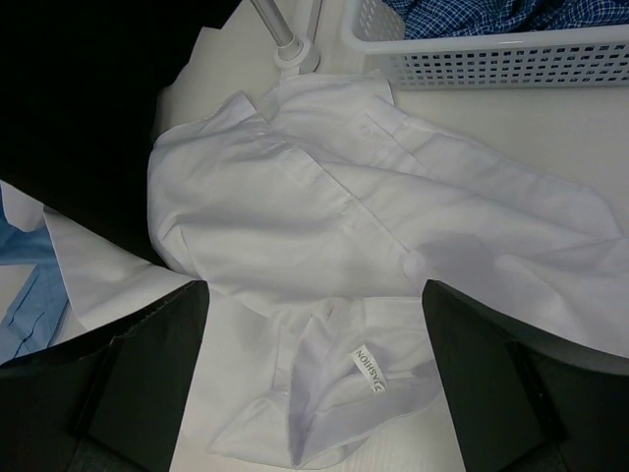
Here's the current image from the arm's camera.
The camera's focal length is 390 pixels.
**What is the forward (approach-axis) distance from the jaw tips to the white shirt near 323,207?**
roughly 18.4 centimetres

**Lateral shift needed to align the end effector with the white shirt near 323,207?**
right: 0.8 centimetres

